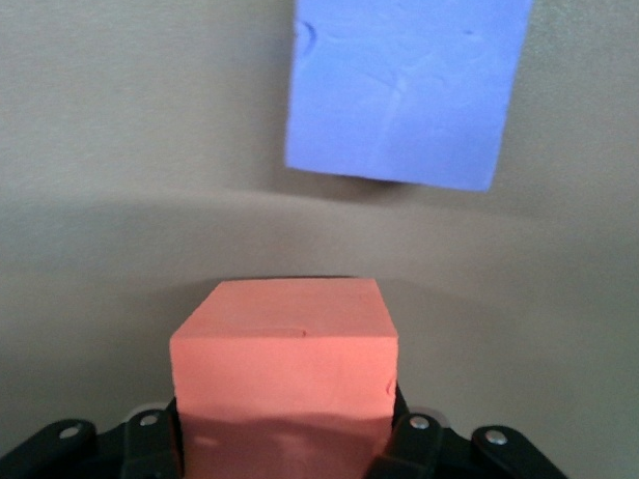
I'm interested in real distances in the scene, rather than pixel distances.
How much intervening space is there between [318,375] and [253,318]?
2.7cm

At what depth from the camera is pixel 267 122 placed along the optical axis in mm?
162

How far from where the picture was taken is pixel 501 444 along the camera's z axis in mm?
102

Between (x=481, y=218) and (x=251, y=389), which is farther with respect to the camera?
(x=481, y=218)

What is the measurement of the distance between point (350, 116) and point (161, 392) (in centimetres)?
16.5

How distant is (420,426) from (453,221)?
0.089 metres

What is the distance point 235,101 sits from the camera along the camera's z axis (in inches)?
6.30

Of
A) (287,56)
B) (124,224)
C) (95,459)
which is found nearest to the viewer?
(95,459)

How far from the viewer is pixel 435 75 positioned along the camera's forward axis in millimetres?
107

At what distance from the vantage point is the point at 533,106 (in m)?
0.157

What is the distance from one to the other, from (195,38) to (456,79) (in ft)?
0.338

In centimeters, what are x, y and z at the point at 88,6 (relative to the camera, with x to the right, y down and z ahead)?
(-8.8, -8.9, 15.3)

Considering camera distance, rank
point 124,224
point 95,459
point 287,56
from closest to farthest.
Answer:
point 95,459 → point 287,56 → point 124,224

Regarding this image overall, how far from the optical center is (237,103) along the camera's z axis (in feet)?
0.526

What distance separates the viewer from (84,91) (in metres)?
0.162

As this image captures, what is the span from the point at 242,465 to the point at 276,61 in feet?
0.459

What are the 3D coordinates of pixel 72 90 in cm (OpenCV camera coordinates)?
(-10.0, -6.0, 16.2)

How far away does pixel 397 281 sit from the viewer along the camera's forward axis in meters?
0.179

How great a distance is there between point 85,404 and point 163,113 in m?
0.151

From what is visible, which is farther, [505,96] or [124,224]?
[124,224]

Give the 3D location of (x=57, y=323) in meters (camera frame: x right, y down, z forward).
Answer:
(-0.125, 0.040, 0.191)

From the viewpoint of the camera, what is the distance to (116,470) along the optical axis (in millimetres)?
102

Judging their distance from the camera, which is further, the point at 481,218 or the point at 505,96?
the point at 481,218
